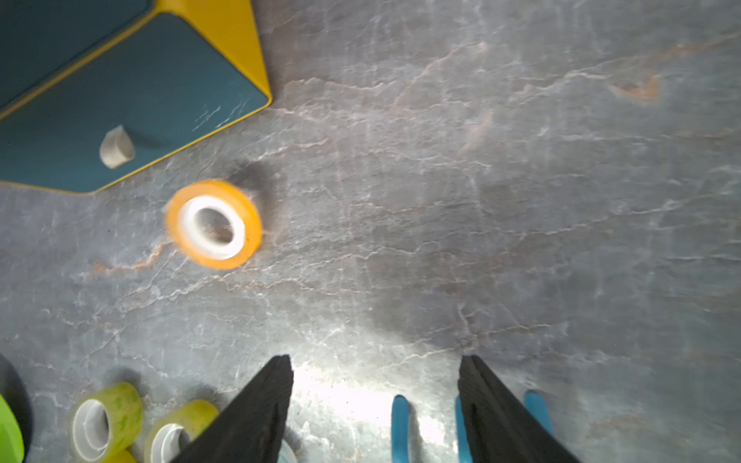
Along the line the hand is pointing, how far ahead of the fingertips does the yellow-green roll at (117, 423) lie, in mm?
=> The approach-axis offset between the TCP and the yellow-green roll at (117, 423) is 36 mm.
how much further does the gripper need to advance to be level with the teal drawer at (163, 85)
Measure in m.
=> For the fingertips to be even with the teal drawer at (163, 85), the arm must advance 0.096 m.
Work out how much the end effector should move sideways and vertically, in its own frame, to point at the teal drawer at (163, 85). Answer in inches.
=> Aligning the claw with the teal drawer at (163, 85) in the gripper frame takes 4.6 in to the left and 3.5 in up.
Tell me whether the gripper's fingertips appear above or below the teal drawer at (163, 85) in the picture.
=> The gripper's fingertips appear below the teal drawer at (163, 85) in the picture.
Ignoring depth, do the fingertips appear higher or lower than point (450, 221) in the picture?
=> The fingertips are lower in the picture.
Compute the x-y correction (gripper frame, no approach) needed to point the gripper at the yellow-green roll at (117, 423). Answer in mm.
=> The sideways and vertical offset from the gripper's axis to the yellow-green roll at (117, 423) is 171 mm to the left and 100 mm down.
